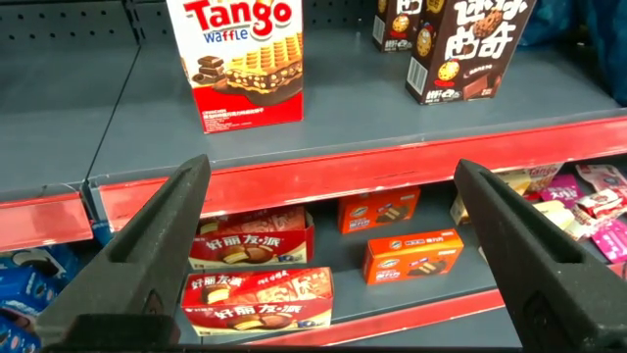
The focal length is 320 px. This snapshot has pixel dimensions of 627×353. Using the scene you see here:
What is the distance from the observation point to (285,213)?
590 millimetres

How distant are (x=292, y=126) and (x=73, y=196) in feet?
0.637

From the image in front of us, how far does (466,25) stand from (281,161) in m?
0.208

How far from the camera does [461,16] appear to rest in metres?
0.277

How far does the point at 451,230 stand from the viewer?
585 mm

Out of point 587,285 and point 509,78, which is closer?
point 587,285

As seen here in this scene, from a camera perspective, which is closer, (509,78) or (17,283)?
(509,78)

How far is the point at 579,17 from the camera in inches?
15.55

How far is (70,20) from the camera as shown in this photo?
416 millimetres

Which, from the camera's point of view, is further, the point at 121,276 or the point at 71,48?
the point at 71,48

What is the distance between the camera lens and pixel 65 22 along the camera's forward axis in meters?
0.416

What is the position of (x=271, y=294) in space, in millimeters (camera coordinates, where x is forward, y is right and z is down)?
(486, -59, 179)

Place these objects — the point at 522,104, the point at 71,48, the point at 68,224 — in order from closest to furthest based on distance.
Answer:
the point at 68,224, the point at 522,104, the point at 71,48

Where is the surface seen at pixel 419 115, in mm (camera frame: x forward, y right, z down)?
(320, 111, -64)

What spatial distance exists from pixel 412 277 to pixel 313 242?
0.206 m

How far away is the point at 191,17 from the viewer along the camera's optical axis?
0.249 meters

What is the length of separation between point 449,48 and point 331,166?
0.158 metres

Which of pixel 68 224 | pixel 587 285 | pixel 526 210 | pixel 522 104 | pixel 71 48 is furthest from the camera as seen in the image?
pixel 71 48

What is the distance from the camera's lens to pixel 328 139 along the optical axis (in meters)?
0.295

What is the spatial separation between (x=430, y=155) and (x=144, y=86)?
327 mm

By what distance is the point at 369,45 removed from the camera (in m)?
0.454

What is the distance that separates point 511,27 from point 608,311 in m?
0.312

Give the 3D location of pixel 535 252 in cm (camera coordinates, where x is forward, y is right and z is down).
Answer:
(7.8, 5.6, 1.8)
